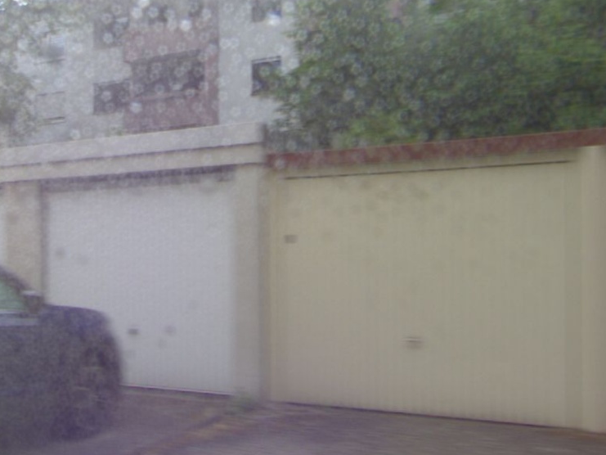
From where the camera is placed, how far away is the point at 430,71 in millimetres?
13427

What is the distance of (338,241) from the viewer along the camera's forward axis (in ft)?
25.9

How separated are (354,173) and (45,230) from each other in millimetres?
3684

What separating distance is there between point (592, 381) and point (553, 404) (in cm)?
35

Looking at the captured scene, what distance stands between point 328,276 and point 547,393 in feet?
6.91

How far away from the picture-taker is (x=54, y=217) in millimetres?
9022

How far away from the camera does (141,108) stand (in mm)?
30859

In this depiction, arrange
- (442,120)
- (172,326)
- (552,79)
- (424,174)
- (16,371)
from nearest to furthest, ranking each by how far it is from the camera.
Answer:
(16,371) → (424,174) → (172,326) → (552,79) → (442,120)

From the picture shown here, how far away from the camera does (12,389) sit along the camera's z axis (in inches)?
210

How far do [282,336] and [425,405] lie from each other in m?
1.46

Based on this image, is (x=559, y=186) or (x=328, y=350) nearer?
(x=559, y=186)

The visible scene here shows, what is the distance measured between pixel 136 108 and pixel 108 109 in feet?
18.3

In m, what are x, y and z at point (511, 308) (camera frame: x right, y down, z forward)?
(1.72, 0.67, 7.32)

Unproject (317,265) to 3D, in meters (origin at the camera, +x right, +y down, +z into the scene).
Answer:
(0.12, 0.36, 7.96)

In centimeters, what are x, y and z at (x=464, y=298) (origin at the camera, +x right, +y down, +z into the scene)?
(137, 61, 750)

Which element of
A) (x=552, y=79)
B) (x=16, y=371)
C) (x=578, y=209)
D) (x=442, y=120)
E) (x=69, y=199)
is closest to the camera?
(x=16, y=371)

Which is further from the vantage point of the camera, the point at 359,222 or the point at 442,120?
the point at 442,120

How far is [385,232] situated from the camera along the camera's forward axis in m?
7.77

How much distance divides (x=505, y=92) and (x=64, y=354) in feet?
33.1

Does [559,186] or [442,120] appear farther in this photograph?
[442,120]

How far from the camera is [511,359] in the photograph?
7309 millimetres

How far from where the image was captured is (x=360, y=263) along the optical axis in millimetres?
7830

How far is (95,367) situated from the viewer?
20.8ft
